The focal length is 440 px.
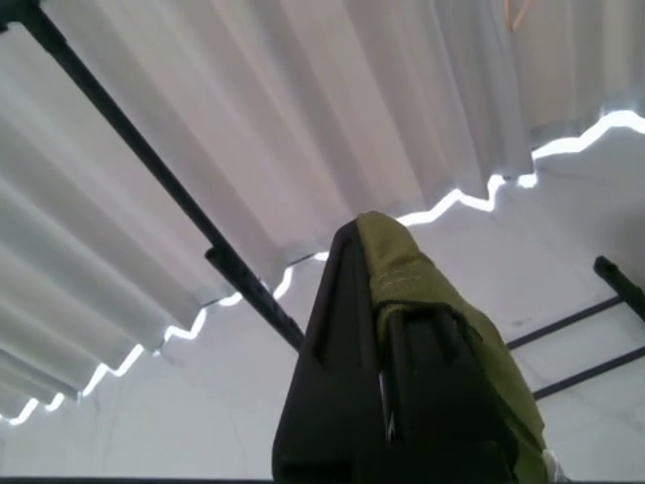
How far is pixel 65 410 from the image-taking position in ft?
5.61

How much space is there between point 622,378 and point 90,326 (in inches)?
65.32

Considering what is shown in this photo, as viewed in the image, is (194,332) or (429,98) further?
(194,332)

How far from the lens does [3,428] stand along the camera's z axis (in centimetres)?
179.0

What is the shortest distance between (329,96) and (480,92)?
0.46 m

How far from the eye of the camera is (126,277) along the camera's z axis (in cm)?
149.7

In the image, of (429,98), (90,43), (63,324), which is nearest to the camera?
(90,43)

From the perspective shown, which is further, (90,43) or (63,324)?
(63,324)

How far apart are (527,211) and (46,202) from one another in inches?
59.07

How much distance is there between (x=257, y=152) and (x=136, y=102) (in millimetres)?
364

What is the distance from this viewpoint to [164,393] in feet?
5.10

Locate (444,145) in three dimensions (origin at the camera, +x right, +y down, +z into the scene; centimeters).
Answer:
(40.6, -31.8, 142.0)

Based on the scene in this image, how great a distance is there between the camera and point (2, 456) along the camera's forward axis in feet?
5.53

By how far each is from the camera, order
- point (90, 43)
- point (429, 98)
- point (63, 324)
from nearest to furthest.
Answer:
point (90, 43), point (429, 98), point (63, 324)

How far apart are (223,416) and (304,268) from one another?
0.59 metres

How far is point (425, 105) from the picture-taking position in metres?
1.32

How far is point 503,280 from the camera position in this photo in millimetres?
1272

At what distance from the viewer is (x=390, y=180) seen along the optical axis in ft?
4.87

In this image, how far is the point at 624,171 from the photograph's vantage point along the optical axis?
4.417ft

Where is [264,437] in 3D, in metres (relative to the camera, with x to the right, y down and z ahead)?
(-0.168, 0.575, 1.264)

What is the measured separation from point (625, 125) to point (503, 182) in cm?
45.2

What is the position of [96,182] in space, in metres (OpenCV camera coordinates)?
(-0.676, -0.179, 1.301)

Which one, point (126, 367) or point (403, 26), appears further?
point (126, 367)
